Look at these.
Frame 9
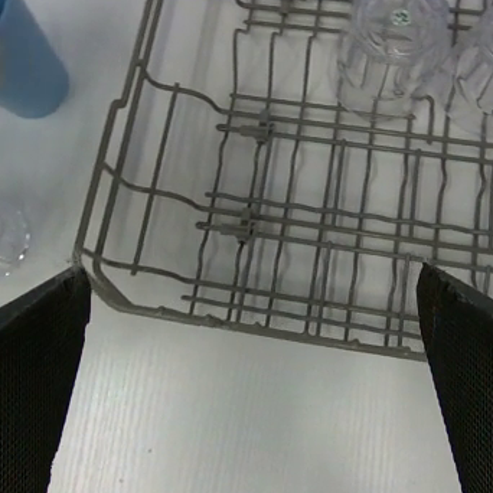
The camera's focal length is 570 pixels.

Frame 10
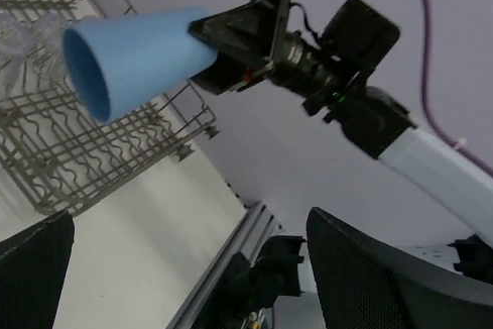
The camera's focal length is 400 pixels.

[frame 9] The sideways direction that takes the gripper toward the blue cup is left.
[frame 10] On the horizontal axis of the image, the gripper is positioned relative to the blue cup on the right.
